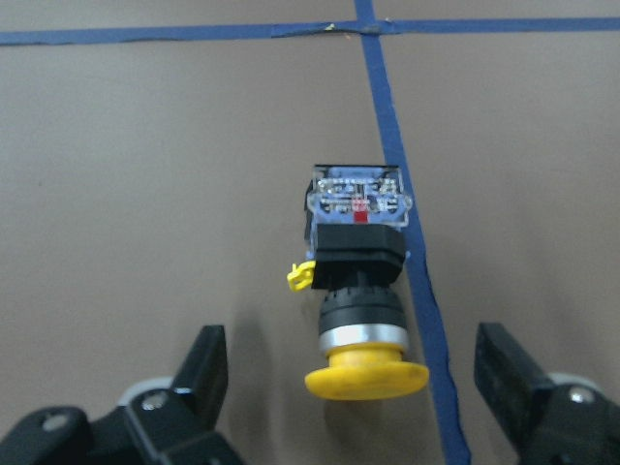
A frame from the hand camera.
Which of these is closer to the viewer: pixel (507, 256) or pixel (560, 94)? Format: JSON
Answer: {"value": "pixel (507, 256)"}
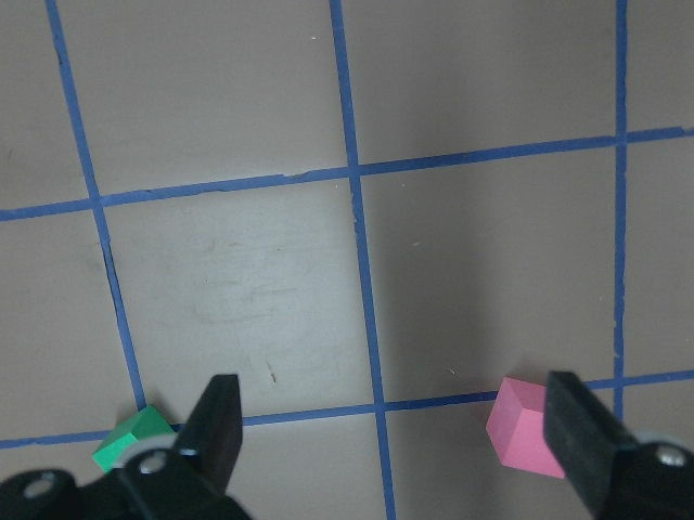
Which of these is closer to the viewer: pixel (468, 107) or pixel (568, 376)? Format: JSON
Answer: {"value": "pixel (568, 376)"}
